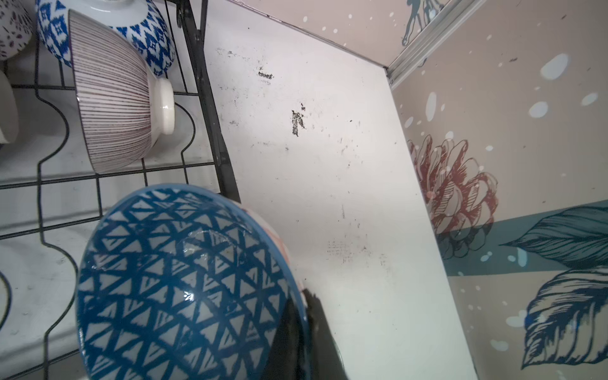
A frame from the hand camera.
Input: I'd like the distance from the camera to pixel column 226, row 55. I need it in millimeters. Just the number.
Output: 340
Input: I'd like the distance from the camera to pixel column 136, row 193. I need it in millimeters. Just the number.
Output: 93
Input: I'd like the distance from the camera to pixel column 204, row 348. I need it in millimeters. Just the number.
Output: 126
